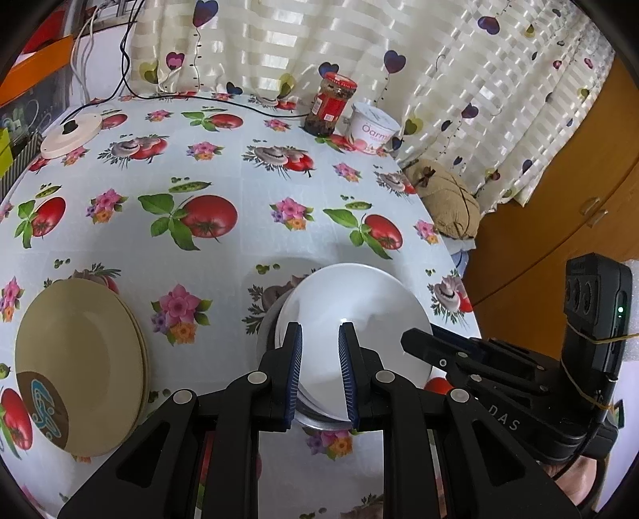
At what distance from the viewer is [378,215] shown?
1.228 feet

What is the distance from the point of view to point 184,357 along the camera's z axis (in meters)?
0.177

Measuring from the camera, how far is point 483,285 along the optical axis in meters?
0.904

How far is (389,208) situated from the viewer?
1.307ft

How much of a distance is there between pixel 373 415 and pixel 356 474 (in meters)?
0.182

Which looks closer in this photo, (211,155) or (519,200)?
(211,155)

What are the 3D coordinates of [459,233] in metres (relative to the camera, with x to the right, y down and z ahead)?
(0.419, -0.101, 0.635)

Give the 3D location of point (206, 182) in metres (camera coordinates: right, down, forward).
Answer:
(-0.145, -0.111, 0.283)

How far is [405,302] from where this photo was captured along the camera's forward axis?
0.595 feet

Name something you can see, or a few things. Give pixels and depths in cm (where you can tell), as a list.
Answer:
- white bowl (359,315): 19.0 cm
- yogurt tub (373,127): 42.9 cm
- round white lid (72,133)
- red-lidded jar (331,104): 38.8 cm

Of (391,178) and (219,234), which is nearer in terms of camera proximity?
(219,234)

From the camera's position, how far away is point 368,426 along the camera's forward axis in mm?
66

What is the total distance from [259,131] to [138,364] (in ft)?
1.355

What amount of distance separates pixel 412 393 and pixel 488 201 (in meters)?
0.985

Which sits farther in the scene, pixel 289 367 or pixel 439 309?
pixel 439 309

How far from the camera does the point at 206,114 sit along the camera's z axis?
0.373 m

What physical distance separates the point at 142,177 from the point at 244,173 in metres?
0.146

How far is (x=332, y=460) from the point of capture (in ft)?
0.560
